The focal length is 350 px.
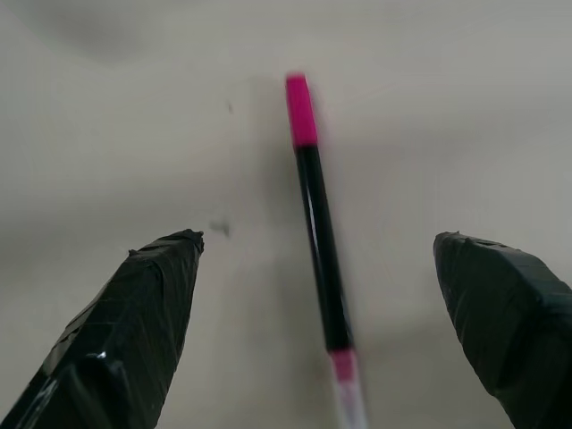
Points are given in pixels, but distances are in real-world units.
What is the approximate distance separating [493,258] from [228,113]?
11.3 centimetres

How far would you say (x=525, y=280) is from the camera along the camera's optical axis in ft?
0.215

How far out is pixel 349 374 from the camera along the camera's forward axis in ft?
0.426

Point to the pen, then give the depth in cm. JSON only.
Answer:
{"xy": [315, 210], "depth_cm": 13.8}

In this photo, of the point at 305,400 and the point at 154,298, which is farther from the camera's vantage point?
the point at 305,400

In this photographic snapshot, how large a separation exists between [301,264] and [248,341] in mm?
35

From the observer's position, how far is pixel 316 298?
0.136 meters

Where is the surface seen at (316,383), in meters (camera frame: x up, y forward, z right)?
(-0.063, 0.130, 0.013)

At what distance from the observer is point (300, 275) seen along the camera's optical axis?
137 millimetres

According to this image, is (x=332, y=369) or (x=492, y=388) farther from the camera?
(x=332, y=369)

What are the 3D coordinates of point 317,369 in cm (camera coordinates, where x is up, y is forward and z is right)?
(-5.8, 13.1, 1.3)

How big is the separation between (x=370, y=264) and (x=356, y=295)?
1.4 centimetres

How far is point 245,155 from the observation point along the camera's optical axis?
0.477ft

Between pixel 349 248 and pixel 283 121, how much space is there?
0.060 m

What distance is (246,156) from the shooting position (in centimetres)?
14.5

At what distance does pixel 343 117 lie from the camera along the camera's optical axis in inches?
5.92

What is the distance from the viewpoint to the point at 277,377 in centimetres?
12.8
